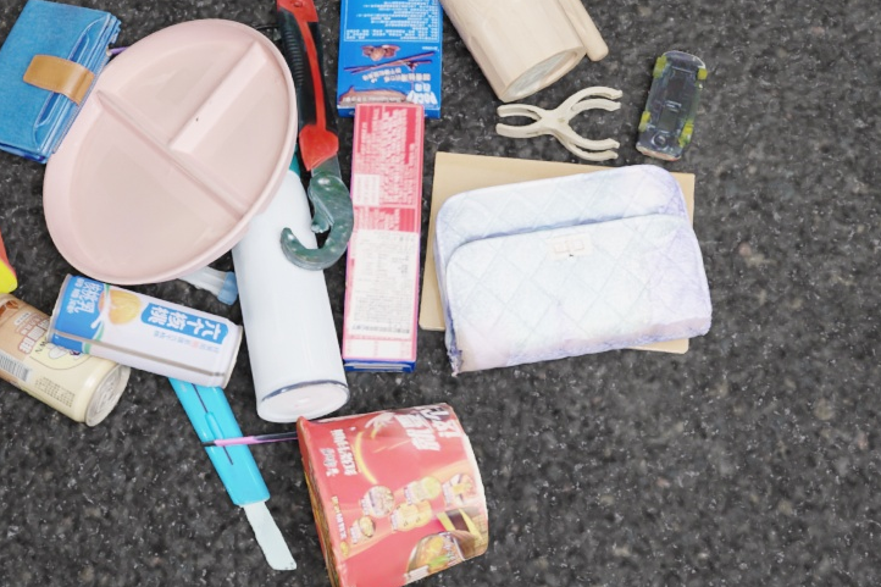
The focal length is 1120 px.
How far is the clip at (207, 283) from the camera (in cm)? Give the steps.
Opposite edges: (184, 273), (235, 302)
Real size across the view ≈ 4.6 cm
Size in pixels = √((235 − 184)² + (302 − 273)²) = 59 px
Depth = focal length × real size / size in pixels = 1120 × 4.6 / 59 = 87.3 cm
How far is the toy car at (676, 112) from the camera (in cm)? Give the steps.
Opposite edges: (684, 51), (657, 159)
Real size across the view ≈ 8.9 cm
Size in pixels = √((684 − 657)² + (159 − 51)²) = 111 px
Depth = focal length × real size / size in pixels = 1120 × 8.9 / 111 = 89.8 cm
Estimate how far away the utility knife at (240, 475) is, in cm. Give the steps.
Opposite edges: (193, 384), (289, 570)
Real size across the view ≈ 15.9 cm
Size in pixels = √((289 − 193)² + (570 − 384)²) = 209 px
Depth = focal length × real size / size in pixels = 1120 × 15.9 / 209 = 85.2 cm
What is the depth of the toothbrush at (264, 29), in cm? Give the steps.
Opposite edges: (108, 48), (282, 34)
Real size across the view ≈ 14.7 cm
Size in pixels = √((282 − 108)² + (48 − 34)²) = 175 px
Depth = focal length × real size / size in pixels = 1120 × 14.7 / 175 = 94.1 cm
